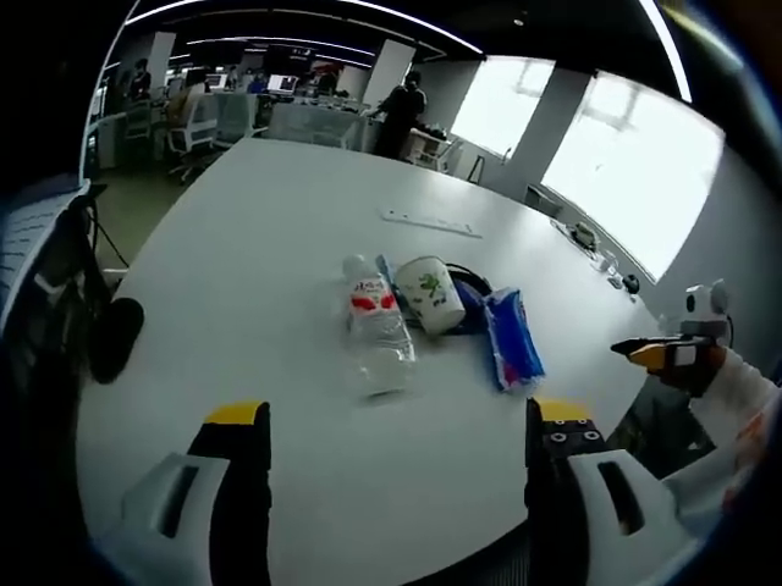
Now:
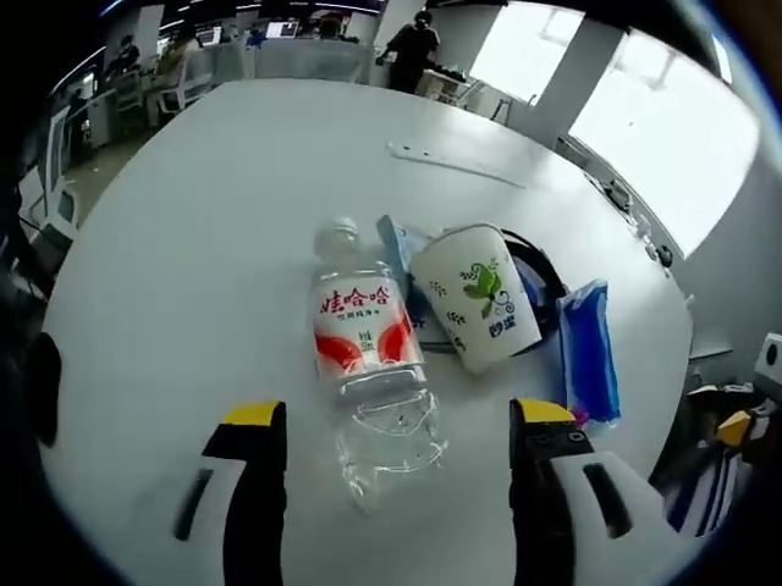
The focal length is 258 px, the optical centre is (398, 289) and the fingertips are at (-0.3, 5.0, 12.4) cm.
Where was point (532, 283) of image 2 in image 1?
[469, 292]
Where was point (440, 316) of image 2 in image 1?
[409, 302]
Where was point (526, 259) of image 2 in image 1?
[468, 281]
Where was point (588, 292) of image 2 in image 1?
[504, 294]
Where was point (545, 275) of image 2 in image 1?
[481, 290]
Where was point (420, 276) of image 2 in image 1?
[399, 283]
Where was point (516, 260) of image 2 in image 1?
[458, 280]
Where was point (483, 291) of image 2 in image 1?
[430, 286]
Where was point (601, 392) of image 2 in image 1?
[523, 356]
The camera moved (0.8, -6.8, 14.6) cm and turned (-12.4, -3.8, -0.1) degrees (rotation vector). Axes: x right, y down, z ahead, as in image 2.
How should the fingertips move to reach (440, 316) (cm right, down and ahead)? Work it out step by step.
Match in image 1: (409, 302)
Lens distortion: small
With the camera's turn undone = (409, 302) rotated by (12.4, 3.8, 0.1) degrees = (427, 246)
Shift in y = 246 - 316 = -70 px
Pixels from centre = 246 - 289 = -43 px
Depth = (focal length * move down - pixels from centre * move ahead) / shift = (258 * (-6.8) - (-43) * 14.6) / (-70) = (-1754.4 - (-627.8)) / (-70) = -1126.6 / (-70) = 16.1 cm
Right of the camera = (x - centre x) * depth / focal length = (440 - 398) * 16.1 / 258 = 2.6 cm
Down from the camera = (y - centre y) * depth / focal length = (316 - 289) * 16.1 / 258 = 1.7 cm
From the fingertips = (right, down, depth) - fingertips = (2.6, 1.7, 16.1) - (-0.3, 5.0, 12.4) = (2.9, -3.3, 3.7) cm
Would closing now pinch that exact spot? no
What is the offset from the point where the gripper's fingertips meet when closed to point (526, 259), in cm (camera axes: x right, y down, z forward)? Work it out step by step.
Match in image 1: (468, 281)
Lens distortion: too large to triangulate
Depth ~ 25.3 cm
Right of the camera ~ 13.8 cm
Down from the camera ~ -3.3 cm
From the fingertips = (right, down, depth) - fingertips = (13.8, -3.3, 25.3) - (-0.3, 5.0, 12.4) = (14.1, -8.3, 12.9) cm
Would closing now pinch that exact spot? no
